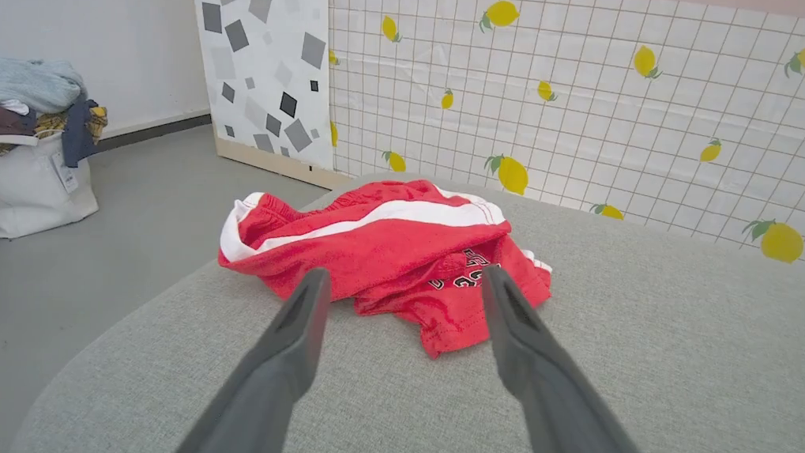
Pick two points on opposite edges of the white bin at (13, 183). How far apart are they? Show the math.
True size ≈ 21.6 cm
Edge pixels: (4, 154), (29, 235)
Size in pixels = sqrt((29 - 4)^2 + (235 - 154)^2) = 85 px
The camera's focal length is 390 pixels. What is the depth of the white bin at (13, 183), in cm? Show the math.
Distance from the camera = focal length * true size / size in pixels = 390 * 21.6 / 85 = 99.1 cm
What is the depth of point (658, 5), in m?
0.706
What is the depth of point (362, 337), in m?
0.272
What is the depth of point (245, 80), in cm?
125.2
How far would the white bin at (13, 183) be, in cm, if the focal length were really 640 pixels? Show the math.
Distance from the camera = focal length * true size / size in pixels = 640 * 21.6 / 85 = 162.6 cm
